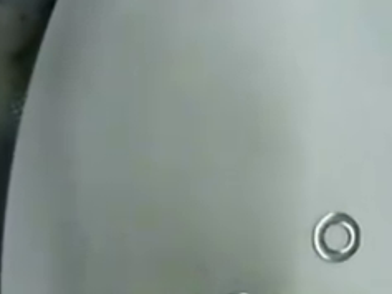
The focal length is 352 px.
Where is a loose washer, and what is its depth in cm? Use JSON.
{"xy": [323, 238], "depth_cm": 12.8}
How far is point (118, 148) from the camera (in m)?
0.139
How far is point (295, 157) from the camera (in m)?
0.137
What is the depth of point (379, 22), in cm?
15.6
